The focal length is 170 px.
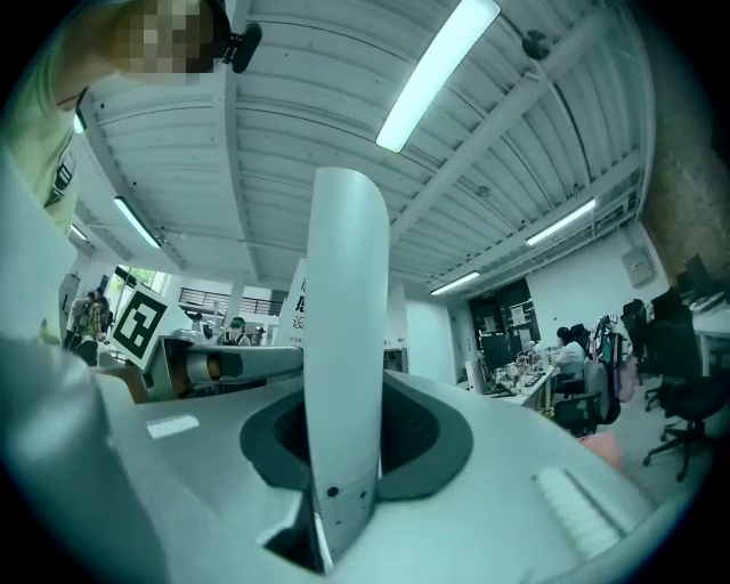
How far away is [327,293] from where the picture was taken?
71mm

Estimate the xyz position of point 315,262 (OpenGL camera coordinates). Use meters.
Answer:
(-0.021, 0.011, -0.072)

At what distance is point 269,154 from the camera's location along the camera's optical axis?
4.558ft

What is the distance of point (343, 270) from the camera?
7.3cm

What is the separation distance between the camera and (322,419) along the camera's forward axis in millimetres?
64

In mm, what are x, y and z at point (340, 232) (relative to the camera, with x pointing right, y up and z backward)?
(-11, 25, -75)

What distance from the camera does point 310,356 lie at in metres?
0.065

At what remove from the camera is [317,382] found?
64 millimetres

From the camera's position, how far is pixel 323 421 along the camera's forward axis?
64 millimetres

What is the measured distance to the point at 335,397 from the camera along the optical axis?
0.214ft

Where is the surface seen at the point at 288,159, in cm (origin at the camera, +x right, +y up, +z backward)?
(-79.8, 134.7, -147.1)

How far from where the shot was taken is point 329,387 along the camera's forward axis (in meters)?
0.065
